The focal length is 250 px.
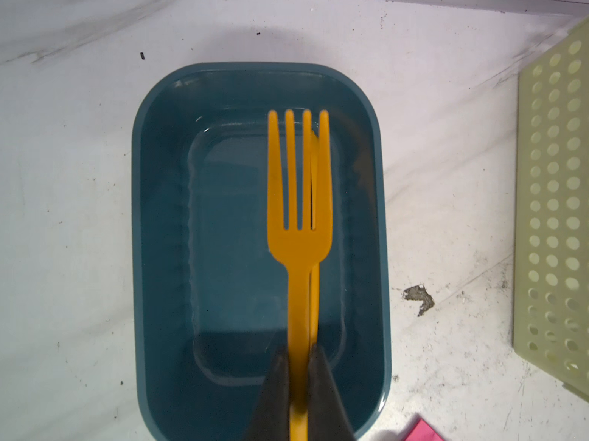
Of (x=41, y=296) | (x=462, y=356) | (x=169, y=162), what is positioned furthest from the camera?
(x=462, y=356)

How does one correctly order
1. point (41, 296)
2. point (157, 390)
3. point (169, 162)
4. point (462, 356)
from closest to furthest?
point (157, 390)
point (169, 162)
point (41, 296)
point (462, 356)

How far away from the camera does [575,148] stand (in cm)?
19.0

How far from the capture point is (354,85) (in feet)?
0.566

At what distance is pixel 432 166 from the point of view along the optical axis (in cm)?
24.5

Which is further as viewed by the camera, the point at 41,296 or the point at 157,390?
the point at 41,296

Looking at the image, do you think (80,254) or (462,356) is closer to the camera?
(80,254)

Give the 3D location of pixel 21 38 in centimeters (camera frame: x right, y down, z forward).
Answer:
(-23.7, -14.8, 22.4)

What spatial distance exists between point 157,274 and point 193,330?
6.9 centimetres

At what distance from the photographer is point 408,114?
0.800ft

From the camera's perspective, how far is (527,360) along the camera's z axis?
0.230 meters

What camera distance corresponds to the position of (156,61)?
0.230 meters

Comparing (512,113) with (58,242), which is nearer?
(58,242)

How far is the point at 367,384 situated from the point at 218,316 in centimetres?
13.0

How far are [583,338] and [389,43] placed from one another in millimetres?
275

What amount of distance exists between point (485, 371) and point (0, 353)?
0.433 meters

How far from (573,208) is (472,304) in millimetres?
109

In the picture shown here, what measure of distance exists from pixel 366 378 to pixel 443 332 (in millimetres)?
105

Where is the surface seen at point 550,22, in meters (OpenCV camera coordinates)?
(0.262, -0.190, 0.251)

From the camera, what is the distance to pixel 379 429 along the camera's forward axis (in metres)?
0.239

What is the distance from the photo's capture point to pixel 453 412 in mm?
243

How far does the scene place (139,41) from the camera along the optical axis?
229 millimetres

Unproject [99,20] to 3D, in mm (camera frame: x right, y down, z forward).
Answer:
(-173, -167, 227)
